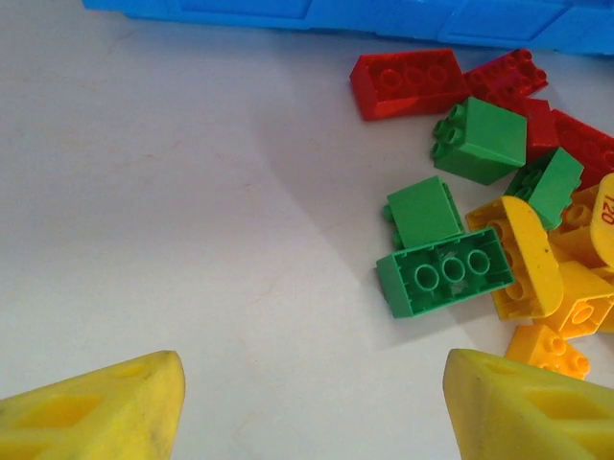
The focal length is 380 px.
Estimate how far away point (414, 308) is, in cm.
18.1
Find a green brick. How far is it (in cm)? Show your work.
Pixel: (423, 211)
Endpoints: (411, 186), (431, 241)
Apparent size = √((431 - 411)² + (241 - 186)²) = 59 px
Physical size ≈ 3.0 cm
Depth = focal length · physical size / apparent size = 380 · 3.0 / 59 = 19.3 cm
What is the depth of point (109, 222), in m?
0.177
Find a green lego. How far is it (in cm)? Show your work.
Pixel: (481, 146)
Endpoints: (468, 178), (494, 105)
Apparent size = √((494 - 468)² + (178 - 105)²) = 77 px
Physical size ≈ 4.3 cm
Depth = focal length · physical size / apparent size = 380 · 4.3 / 77 = 21.2 cm
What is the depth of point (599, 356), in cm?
22.1
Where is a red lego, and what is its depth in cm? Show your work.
Pixel: (416, 81)
Endpoints: (353, 89), (462, 77)
Apparent size = √((462 - 353)² + (89 - 77)²) = 110 px
Physical size ≈ 6.7 cm
Depth = focal length · physical size / apparent size = 380 · 6.7 / 110 = 23.1 cm
